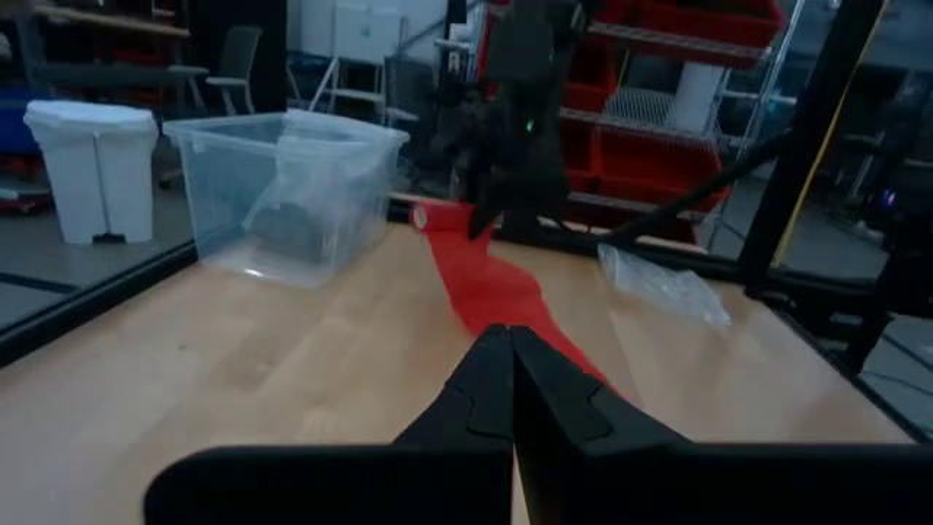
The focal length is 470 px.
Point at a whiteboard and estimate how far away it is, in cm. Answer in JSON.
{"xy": [368, 26], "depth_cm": 456.1}
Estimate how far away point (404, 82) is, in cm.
336.5
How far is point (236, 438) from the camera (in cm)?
29.9
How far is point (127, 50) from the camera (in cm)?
336.5
